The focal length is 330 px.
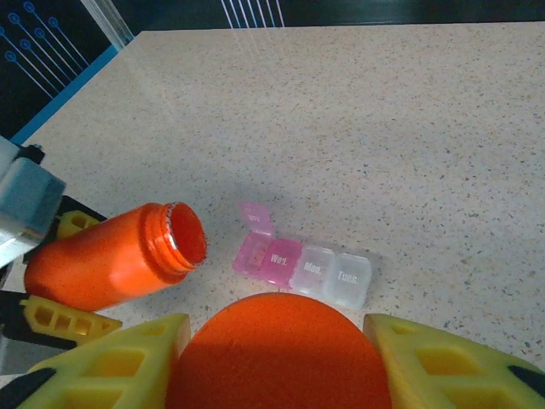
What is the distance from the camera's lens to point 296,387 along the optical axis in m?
0.069

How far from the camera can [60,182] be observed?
6.67 inches

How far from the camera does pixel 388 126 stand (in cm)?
36.0

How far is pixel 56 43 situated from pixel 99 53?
91 mm

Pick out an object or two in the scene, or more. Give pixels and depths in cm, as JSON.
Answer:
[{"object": "pill box", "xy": [305, 267], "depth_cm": 27.1}, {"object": "orange cap", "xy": [277, 366], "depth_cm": 7.1}]

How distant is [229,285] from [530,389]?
10.60 inches

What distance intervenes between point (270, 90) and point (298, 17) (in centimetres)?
16.1

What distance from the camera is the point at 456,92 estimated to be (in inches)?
14.13

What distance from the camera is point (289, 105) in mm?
432

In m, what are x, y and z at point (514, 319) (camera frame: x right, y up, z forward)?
(0.166, -0.077, 0.227)

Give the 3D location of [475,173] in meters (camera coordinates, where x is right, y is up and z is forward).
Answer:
(0.182, 0.031, 0.298)

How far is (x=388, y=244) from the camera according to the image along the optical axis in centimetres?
28.5

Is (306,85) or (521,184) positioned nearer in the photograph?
(521,184)

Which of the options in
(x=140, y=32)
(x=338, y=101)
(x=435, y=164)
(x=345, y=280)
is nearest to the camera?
(x=345, y=280)

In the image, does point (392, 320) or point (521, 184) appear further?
point (521, 184)

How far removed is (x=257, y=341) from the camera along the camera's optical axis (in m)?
0.074

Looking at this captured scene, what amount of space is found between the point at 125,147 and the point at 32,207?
36.7 centimetres

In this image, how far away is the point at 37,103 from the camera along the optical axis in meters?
0.670
